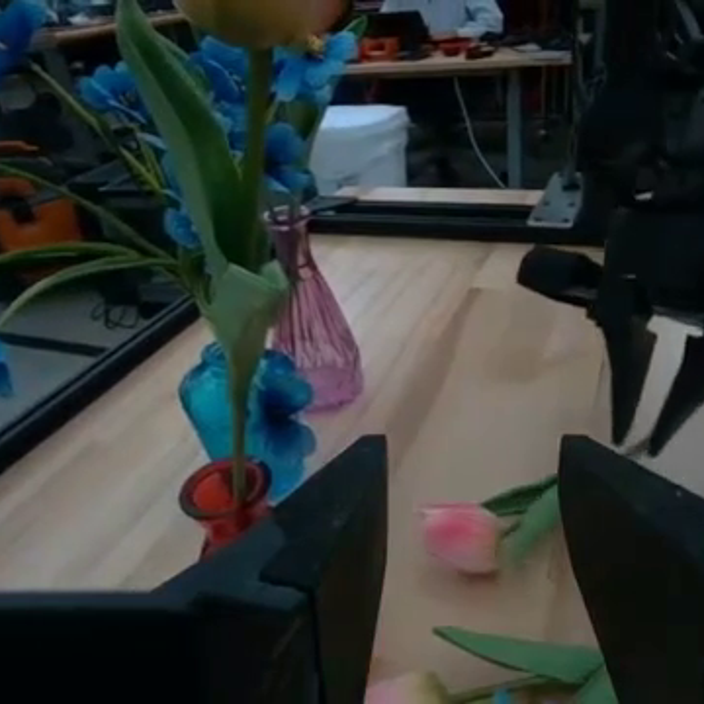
If you ran np.fliplr on the photo, which side would the red vase at [206, 497] appear on, left or right?
Answer:
right
Suppose the red vase at [206, 497] and the broad leaf at [566, 663] swapped positions. From the camera's view, which side of the red vase at [206, 497] would the broad leaf at [566, 663] sit on, left or right?
Answer:
left
Which side edge of the image, left or right, would the broad leaf at [566, 663] reach first if pushed sideways along the shortest route out?
Answer:
right
